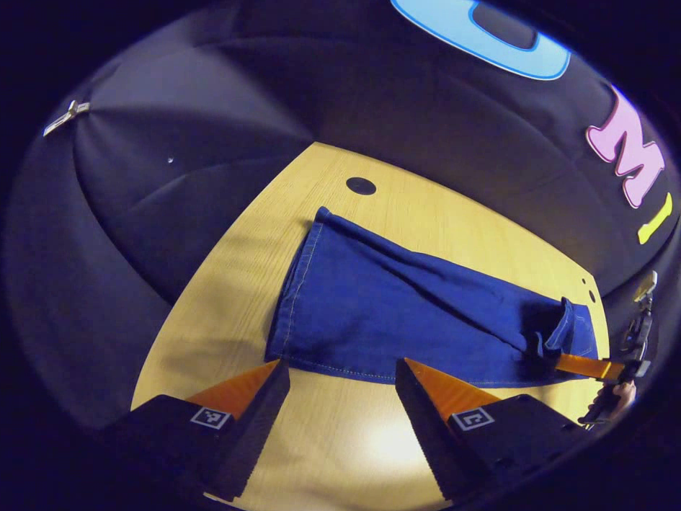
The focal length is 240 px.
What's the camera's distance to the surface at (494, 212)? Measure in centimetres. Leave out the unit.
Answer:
45.3
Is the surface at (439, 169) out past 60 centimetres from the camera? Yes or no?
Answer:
no
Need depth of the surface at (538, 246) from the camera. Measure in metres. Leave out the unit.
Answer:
0.427
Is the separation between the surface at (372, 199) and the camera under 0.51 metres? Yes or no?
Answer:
yes
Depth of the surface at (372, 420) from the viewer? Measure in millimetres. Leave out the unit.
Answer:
181
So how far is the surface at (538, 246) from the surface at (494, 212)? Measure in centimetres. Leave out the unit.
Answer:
16.6
